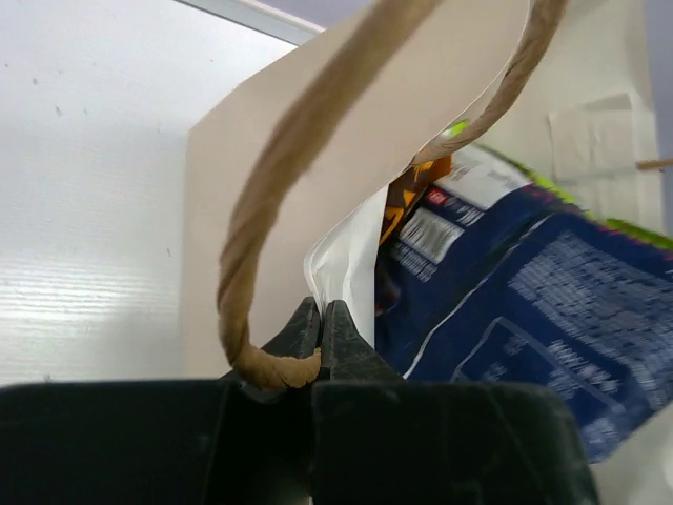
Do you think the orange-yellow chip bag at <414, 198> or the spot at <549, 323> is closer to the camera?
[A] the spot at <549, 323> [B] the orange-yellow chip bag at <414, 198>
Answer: [A] the spot at <549, 323>
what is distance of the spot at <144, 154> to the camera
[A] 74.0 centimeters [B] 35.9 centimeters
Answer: [B] 35.9 centimeters
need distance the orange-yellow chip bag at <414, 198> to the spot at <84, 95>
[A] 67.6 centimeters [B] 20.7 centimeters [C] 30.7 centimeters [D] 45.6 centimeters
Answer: [C] 30.7 centimeters
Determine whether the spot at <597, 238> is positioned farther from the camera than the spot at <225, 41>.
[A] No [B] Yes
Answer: [A] No
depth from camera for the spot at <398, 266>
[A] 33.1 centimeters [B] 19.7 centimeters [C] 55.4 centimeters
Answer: [B] 19.7 centimeters
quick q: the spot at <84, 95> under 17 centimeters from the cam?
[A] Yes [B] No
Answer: [B] No
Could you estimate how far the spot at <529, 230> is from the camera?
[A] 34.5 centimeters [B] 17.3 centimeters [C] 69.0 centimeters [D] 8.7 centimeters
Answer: [B] 17.3 centimeters
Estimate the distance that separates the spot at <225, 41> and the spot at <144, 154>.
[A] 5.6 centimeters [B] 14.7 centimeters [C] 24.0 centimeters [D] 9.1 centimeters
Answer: [B] 14.7 centimeters
